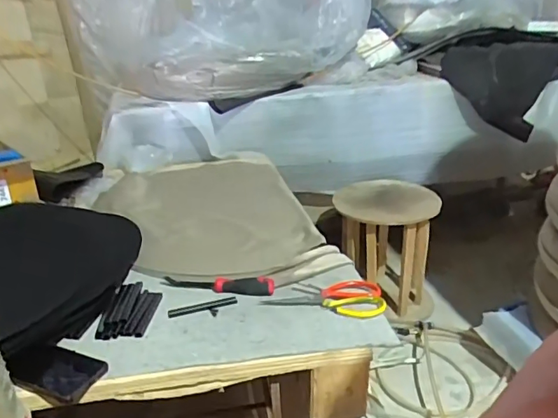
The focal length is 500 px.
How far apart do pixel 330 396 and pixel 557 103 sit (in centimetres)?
127.1

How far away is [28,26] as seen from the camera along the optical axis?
6.579 feet

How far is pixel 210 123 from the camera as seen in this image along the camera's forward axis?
1.465m

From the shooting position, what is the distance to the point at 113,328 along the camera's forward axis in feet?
2.504

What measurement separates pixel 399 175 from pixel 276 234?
700mm

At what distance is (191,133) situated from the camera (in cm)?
148.9

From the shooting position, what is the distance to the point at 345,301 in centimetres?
81.0

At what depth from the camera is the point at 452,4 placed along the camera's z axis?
4.703 ft

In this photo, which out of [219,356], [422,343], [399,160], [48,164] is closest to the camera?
[219,356]

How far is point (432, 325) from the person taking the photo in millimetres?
1476

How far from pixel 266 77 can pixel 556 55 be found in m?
0.905

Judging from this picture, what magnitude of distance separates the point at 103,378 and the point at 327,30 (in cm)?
102.6

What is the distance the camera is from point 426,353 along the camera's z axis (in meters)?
1.363

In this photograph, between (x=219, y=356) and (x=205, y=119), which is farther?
(x=205, y=119)

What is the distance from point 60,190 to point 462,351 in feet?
3.815

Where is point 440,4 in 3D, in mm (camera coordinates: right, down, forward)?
(456, -577, 1405)

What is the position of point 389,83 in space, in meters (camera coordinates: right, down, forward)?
(0.319, -0.362, 1.435)

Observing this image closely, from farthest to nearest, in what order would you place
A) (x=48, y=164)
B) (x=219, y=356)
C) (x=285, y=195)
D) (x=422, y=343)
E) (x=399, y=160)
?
1. (x=48, y=164)
2. (x=399, y=160)
3. (x=422, y=343)
4. (x=285, y=195)
5. (x=219, y=356)

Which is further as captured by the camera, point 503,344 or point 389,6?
point 389,6

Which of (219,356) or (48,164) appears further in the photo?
(48,164)

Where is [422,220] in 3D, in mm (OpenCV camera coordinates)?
(383, 31, 1326)

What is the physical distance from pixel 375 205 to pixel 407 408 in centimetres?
53.7

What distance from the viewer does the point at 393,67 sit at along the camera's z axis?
1.460 meters
